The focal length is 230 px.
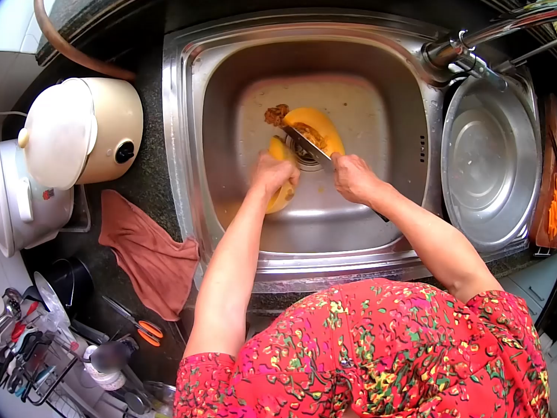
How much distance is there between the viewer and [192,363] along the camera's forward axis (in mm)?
185

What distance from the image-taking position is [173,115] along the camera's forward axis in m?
0.30

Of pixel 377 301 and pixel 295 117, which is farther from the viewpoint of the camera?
pixel 295 117

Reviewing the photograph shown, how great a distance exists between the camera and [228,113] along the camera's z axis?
43.5cm

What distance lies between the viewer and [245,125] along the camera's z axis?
18.30 inches

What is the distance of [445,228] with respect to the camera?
0.812 ft

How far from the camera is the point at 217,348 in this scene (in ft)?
0.68

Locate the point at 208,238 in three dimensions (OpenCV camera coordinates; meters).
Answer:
(-0.117, 0.049, 0.366)

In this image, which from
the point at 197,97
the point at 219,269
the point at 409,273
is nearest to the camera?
the point at 219,269

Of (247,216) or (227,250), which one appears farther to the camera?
(247,216)

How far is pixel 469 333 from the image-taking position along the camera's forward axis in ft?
0.41

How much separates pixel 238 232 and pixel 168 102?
229 mm

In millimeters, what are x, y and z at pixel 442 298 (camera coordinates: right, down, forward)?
(164, 90, 173)

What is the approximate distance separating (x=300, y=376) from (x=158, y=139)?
361 millimetres

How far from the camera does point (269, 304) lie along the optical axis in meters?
0.38

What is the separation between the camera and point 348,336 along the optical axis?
18.6 cm

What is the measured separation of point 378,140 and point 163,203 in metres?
0.44

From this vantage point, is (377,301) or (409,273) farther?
(409,273)

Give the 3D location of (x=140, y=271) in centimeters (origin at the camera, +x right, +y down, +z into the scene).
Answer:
(-27.2, 12.4, 38.0)

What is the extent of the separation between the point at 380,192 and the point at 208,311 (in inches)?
11.03

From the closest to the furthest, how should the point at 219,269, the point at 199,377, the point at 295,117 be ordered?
the point at 199,377, the point at 219,269, the point at 295,117

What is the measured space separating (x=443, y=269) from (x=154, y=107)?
488 mm

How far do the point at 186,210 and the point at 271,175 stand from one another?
0.15m
